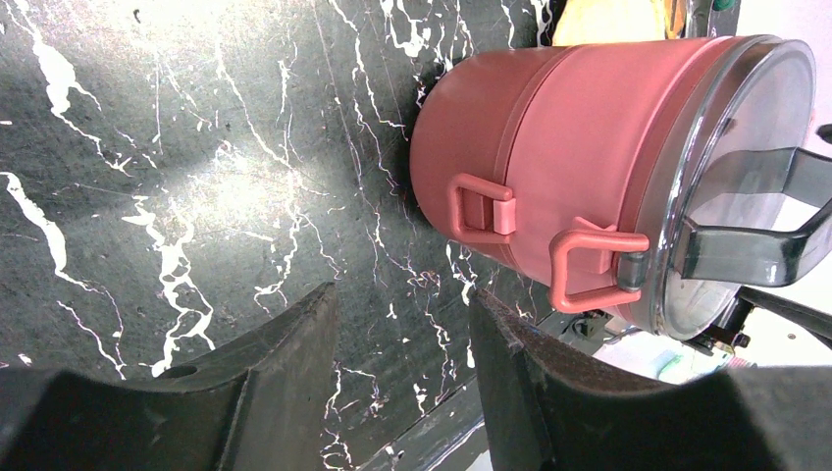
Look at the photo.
Query: Which thirds line could the dark handle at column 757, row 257 reach without crossing the centre of the frame: left or right?
Result: Right.
Query: Would the lid be left of centre in a horizontally flipped copy of this image?
Result: Yes.
Query: If you scatter-plot the objects' pixel coordinates on matplotlib's default y-up axes without inverting them, which of the lid or the dark handle is plotted lower?
Result: The lid.
Query: Imagine wiping the image blank with a sideways stroke beginning at the right border. Does the lid vanish ahead of the centre point?
Result: Yes.
Query: If the gripper needs to retreat from the dark handle, does it go right or left from the camera's viewpoint?
Result: Left.
